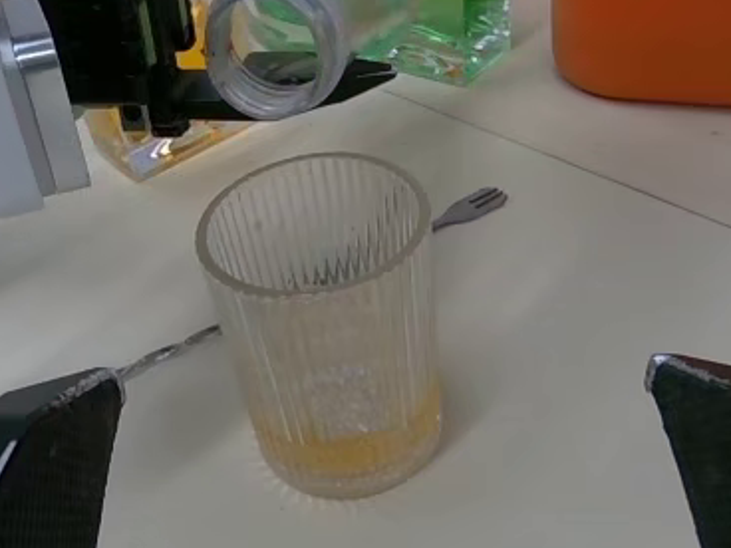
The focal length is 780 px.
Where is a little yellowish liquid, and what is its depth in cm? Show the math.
Pixel: (344, 465)
Opposite edges: (268, 461), (438, 434)
Apparent span = √((438 - 268)² + (461 - 434)²) = 172 px
Physical span ≈ 5.9 cm
Distance from the camera = focal length × physical span / apparent span = 780 × 5.9 / 172 = 26.8 cm
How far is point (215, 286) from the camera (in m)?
0.213
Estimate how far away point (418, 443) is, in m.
0.261
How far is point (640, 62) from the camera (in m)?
0.390
